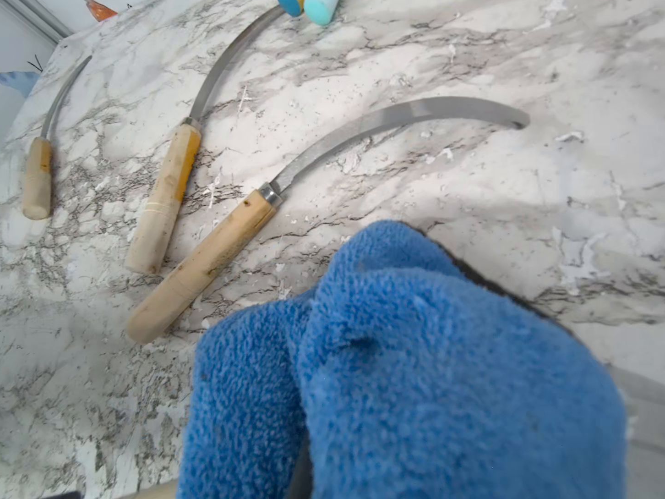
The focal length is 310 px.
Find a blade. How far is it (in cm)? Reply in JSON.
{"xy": [275, 11], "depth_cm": 30.2}
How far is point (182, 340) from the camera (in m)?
0.216
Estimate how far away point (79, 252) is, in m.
0.304
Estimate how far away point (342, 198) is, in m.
0.203
